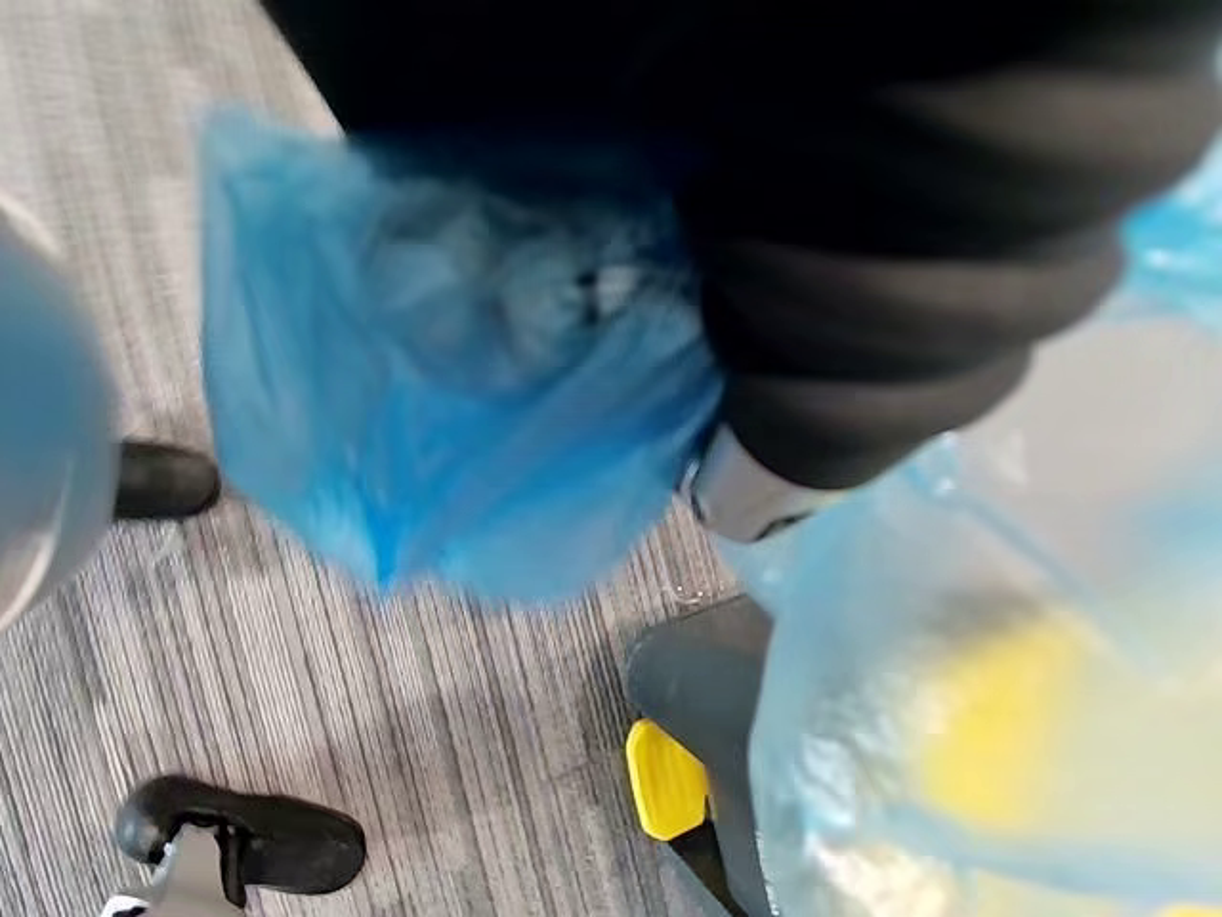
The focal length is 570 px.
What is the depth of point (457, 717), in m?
0.593
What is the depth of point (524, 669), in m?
0.617
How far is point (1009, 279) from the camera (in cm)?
5.2
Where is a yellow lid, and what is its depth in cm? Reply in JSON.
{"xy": [669, 778], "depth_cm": 62.0}
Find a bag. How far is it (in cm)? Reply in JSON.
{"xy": [464, 386], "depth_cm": 8.4}
